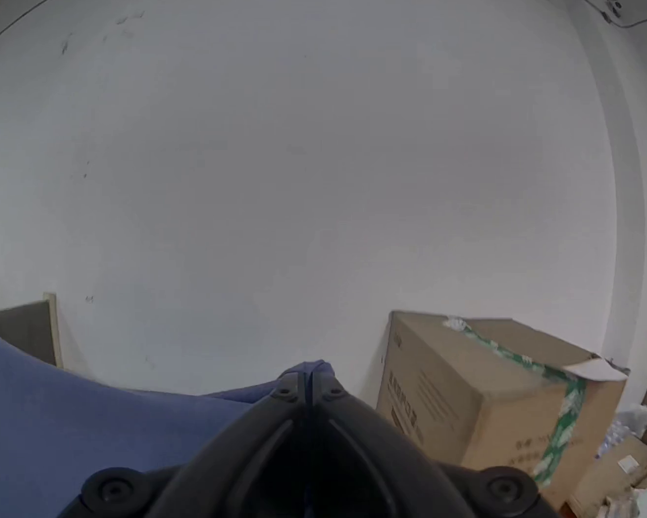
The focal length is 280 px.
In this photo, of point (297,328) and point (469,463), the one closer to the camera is point (469,463).
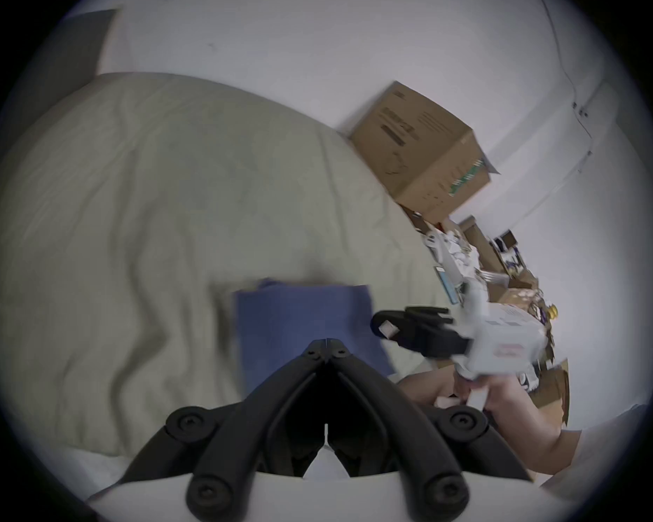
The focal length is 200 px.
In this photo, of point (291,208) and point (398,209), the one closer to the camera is point (291,208).
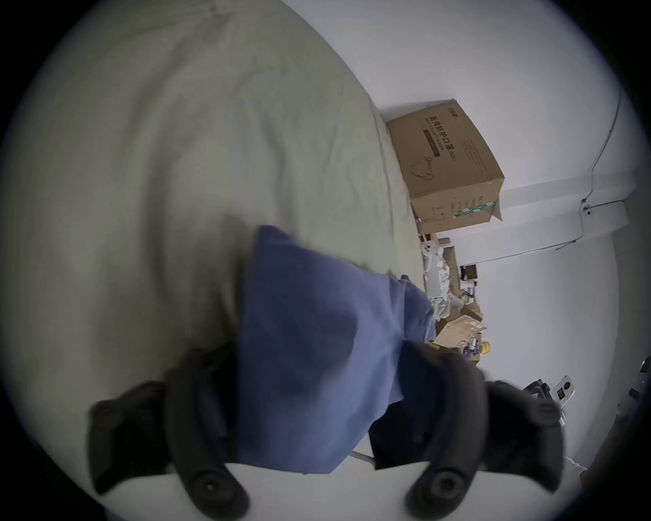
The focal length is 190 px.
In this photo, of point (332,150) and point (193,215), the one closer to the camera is point (193,215).
